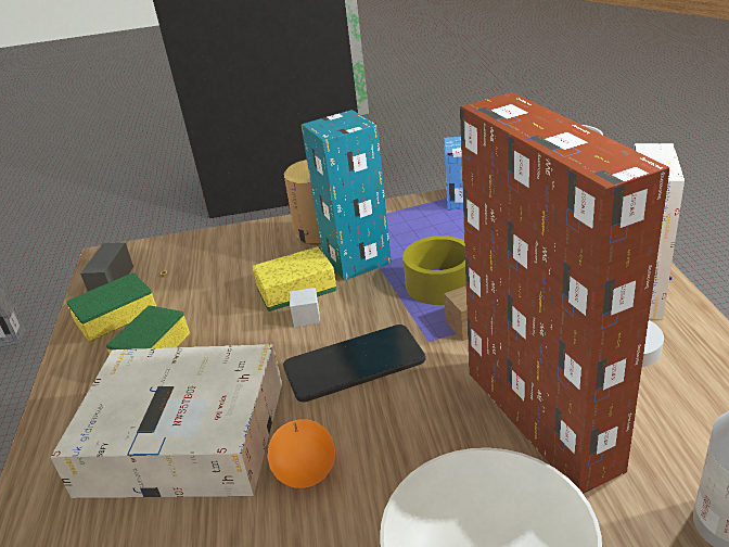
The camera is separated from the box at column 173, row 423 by 702 mm.
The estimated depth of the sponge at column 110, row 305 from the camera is 936 mm.
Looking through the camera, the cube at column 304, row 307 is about 897 mm away.
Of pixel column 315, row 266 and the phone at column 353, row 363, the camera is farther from pixel column 315, row 266.
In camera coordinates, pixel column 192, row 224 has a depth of 2489 mm.
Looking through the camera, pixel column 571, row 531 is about 594 mm away.
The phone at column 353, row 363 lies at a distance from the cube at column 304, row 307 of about 111 mm.
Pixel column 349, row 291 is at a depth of 966 mm.
